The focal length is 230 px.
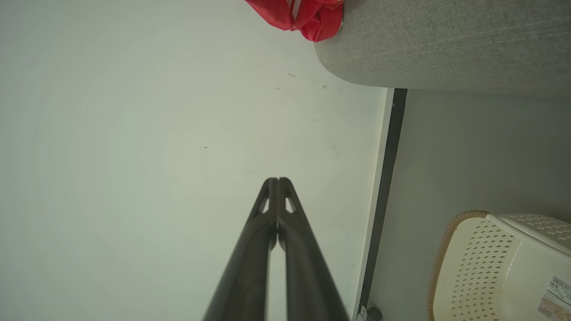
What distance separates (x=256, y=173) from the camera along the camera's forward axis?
675mm

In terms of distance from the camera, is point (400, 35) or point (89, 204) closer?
point (400, 35)

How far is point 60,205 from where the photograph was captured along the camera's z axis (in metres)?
0.627

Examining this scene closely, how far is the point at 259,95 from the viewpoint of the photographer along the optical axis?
0.600 metres

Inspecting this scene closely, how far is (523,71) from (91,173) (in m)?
0.858

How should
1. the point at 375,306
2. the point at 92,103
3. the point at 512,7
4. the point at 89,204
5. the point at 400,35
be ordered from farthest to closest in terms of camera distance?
the point at 375,306
the point at 89,204
the point at 92,103
the point at 400,35
the point at 512,7

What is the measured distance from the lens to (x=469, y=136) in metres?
0.471

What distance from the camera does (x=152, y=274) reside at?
75.3cm

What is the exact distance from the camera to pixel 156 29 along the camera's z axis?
52.4 cm

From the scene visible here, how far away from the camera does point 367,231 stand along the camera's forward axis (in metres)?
0.793

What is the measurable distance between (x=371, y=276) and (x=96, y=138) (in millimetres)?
1058

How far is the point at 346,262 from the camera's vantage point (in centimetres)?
84.3

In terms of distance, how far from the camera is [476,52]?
0.152 meters

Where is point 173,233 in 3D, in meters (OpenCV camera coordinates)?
(-0.375, 0.242, 0.711)

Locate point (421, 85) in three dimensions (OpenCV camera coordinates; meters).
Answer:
(0.164, -0.091, 0.269)

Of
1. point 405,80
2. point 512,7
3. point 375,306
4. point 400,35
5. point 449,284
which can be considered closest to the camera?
point 512,7

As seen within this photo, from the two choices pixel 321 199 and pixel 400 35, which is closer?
pixel 400 35

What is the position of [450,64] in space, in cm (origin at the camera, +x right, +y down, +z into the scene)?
(13.6, -7.9, 18.3)

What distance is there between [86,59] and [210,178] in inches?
16.20

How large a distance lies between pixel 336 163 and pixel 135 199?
0.629 metres

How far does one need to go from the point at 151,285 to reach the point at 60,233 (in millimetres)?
341

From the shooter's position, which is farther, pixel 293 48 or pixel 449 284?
pixel 293 48

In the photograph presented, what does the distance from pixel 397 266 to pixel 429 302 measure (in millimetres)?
308
